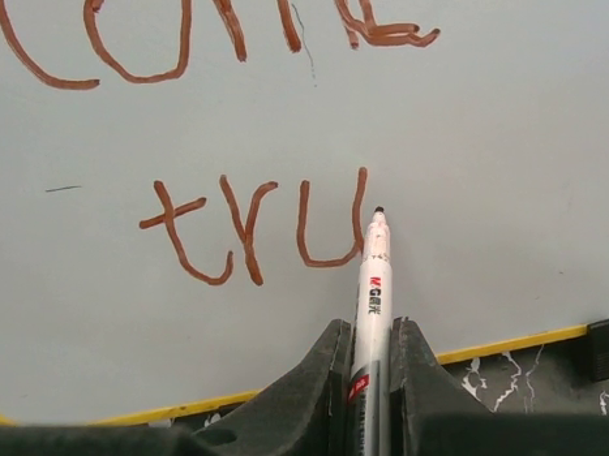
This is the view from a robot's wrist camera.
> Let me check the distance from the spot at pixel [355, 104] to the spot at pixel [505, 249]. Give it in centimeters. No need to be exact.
Around 8 centimeters, point to point.
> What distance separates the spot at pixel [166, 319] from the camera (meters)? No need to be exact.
Approximately 0.23 meters.
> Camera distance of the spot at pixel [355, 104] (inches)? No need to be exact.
The spot at pixel [355, 104] sits about 8 inches away.
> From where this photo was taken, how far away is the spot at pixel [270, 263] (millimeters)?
Maybe 217 millimeters.
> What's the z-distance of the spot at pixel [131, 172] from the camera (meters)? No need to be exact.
I'd say 0.20 meters.
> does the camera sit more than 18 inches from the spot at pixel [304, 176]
nope
